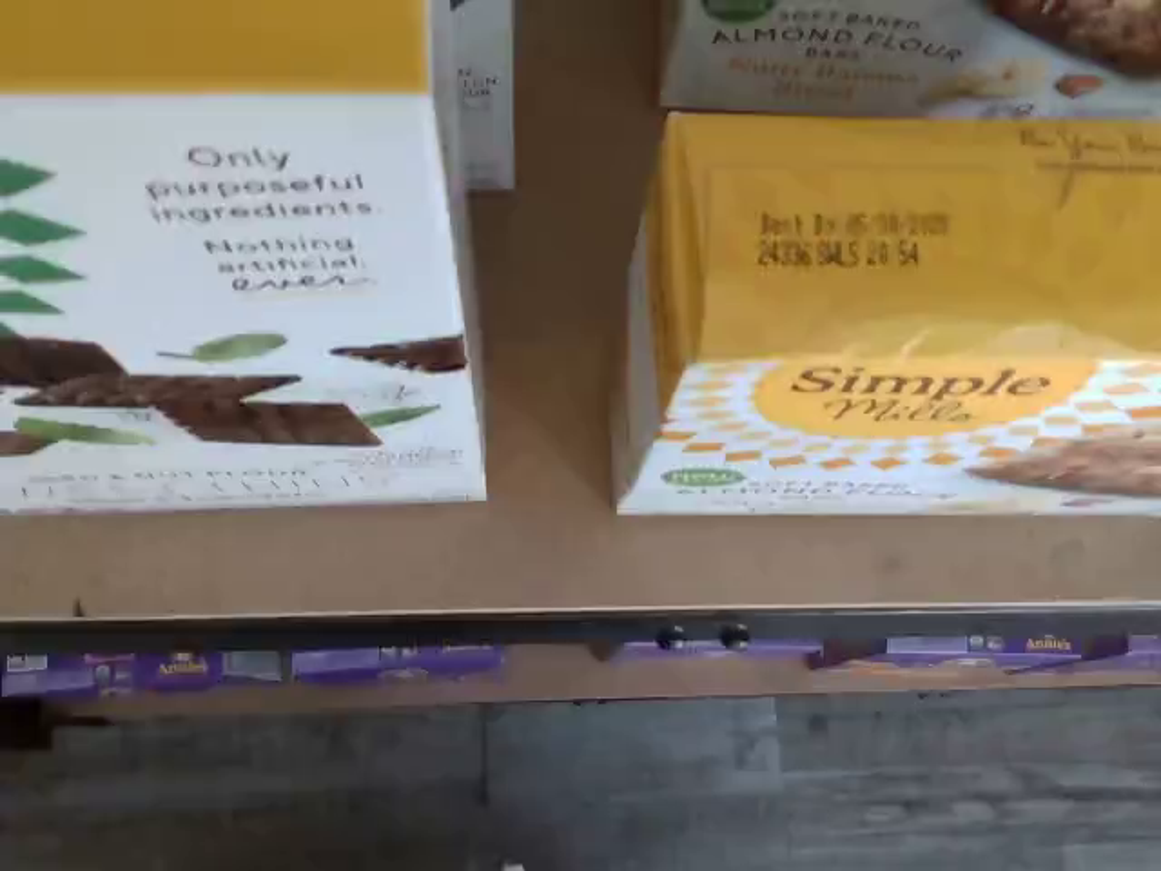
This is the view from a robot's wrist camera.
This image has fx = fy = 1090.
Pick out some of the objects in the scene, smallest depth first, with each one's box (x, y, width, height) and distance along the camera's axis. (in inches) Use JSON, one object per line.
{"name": "yellow and white box", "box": [0, 0, 484, 512], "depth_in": 5.7}
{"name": "yellow and white box", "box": [615, 114, 546, 400], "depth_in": 6.9}
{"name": "yellow and white box", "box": [452, 0, 63, 191], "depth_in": 9.8}
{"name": "yellow and white box", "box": [662, 0, 499, 120], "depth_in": 12.0}
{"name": "purple box", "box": [0, 655, 134, 44], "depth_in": 27.7}
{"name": "purple box", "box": [134, 651, 147, 42], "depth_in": 28.1}
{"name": "purple box", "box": [290, 646, 214, 36], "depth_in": 28.4}
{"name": "purple box", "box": [811, 635, 312, 38], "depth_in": 30.2}
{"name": "purple box", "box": [597, 639, 225, 23], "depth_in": 30.3}

